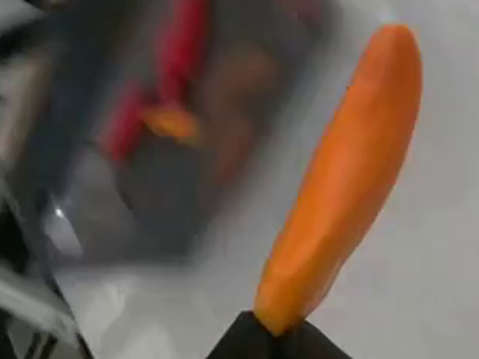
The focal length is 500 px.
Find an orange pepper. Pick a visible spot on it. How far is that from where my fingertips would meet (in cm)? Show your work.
Where the fingertips would meet: at (274, 327), depth ≈ 10.9 cm
Orange pepper: at (342, 170), depth ≈ 9.2 cm
Ahead = object depth - fingertip depth = 9.2 - 10.9 = -1.7 cm
Right of the fingertips ≈ 1.1 cm
Down from the fingertips ≈ -3.2 cm
Distance = √(ahead² + right² + down²) = √((-1.7)² + 1.1² + (-3.2)²) = 3.8 cm
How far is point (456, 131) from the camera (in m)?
0.20
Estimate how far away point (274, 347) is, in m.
0.09
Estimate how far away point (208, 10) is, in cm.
30.7
